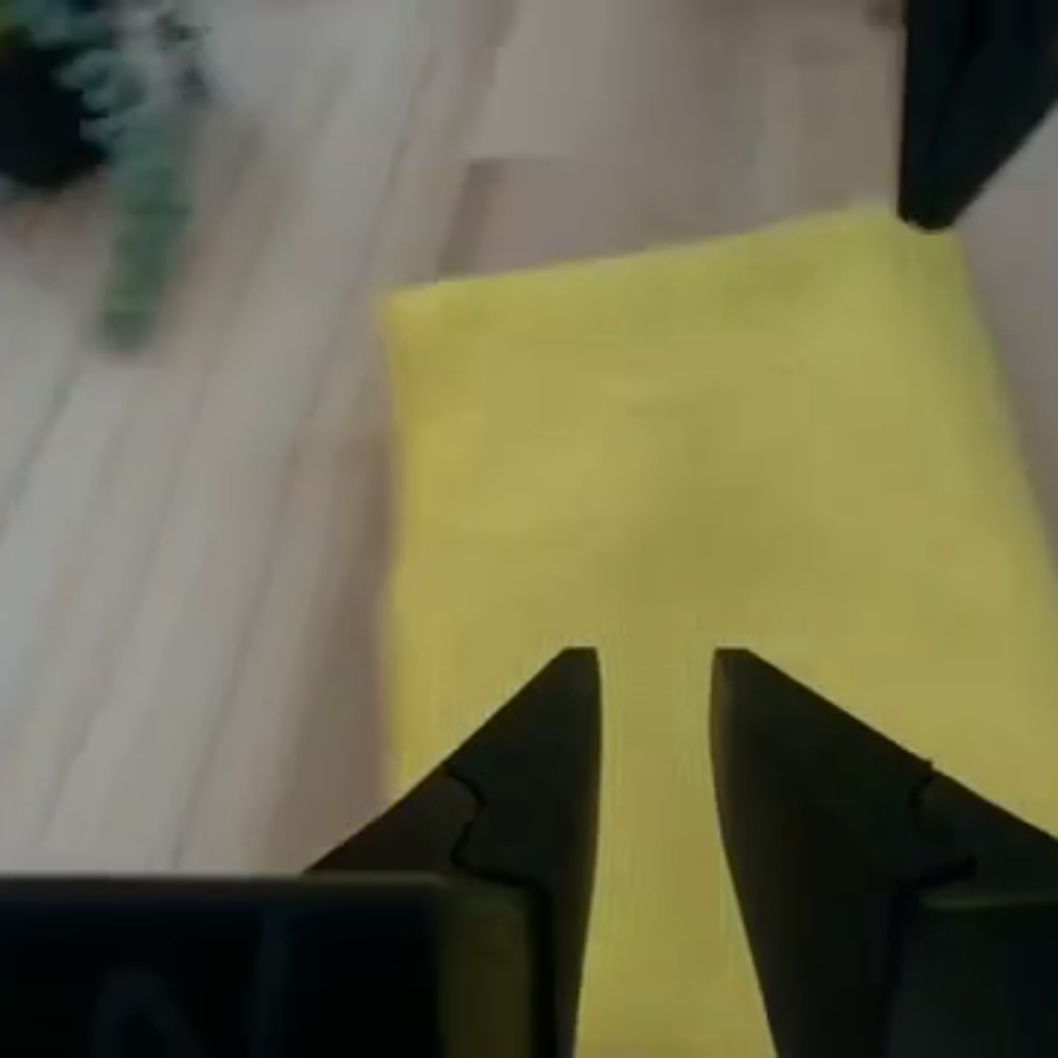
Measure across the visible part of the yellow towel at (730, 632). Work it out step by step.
Actual span ≈ 15.5 cm
Opposite edges: (393, 728), (1041, 544)
Span in pixels = √((1041 - 393)² + (728 - 544)²) = 674 px
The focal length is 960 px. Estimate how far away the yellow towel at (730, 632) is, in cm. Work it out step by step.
Depth = focal length · actual span / span in pixels = 960 · 15.5 / 674 = 22.1 cm
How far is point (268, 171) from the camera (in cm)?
32.9
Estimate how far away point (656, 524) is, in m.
0.232
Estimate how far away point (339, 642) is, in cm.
24.3
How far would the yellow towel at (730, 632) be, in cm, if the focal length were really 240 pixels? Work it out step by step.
Depth = focal length · actual span / span in pixels = 240 · 15.5 / 674 = 5.5 cm
